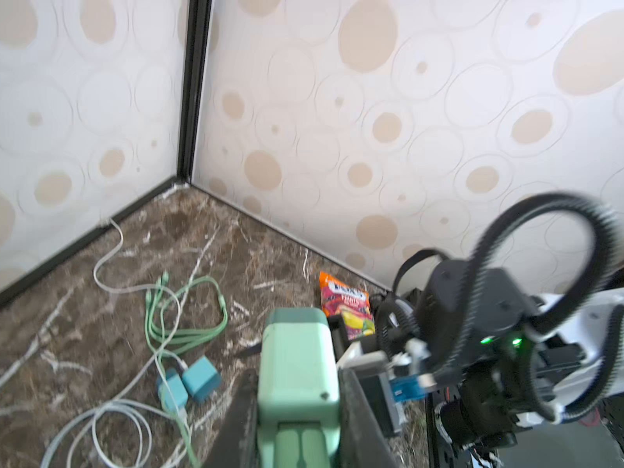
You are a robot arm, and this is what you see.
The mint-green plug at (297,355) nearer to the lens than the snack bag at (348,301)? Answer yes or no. yes
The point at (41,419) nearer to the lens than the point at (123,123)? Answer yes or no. yes
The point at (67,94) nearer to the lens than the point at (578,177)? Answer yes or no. yes
